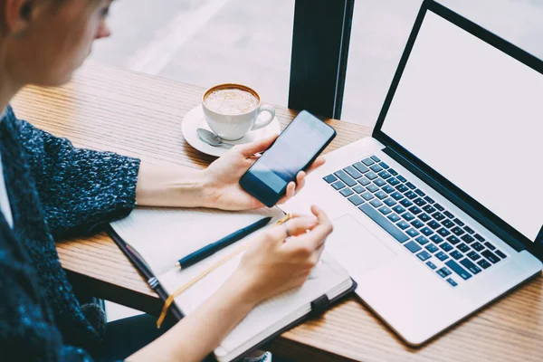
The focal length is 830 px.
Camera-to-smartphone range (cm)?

112.3 centimetres or so.

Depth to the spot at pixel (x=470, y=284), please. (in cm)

Looks like 102.7 centimetres.

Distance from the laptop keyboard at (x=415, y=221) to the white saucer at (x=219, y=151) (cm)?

Approximately 30.3 centimetres.

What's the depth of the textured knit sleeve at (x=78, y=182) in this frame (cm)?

Estimated at 111.7 centimetres.

